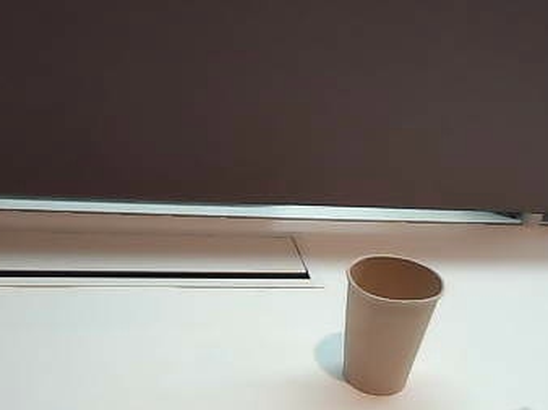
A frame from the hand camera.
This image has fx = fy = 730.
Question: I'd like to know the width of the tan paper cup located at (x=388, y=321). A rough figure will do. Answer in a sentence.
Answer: From the image, the width of the tan paper cup located at (x=388, y=321) is estimated at 2 inches.

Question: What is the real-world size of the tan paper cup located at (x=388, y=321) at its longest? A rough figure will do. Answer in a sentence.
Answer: At its longest, the tan paper cup located at (x=388, y=321) measures roughly 4 inches.

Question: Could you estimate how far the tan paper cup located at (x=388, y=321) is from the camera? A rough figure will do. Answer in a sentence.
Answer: The tan paper cup located at (x=388, y=321) is at a depth of 21 inches.

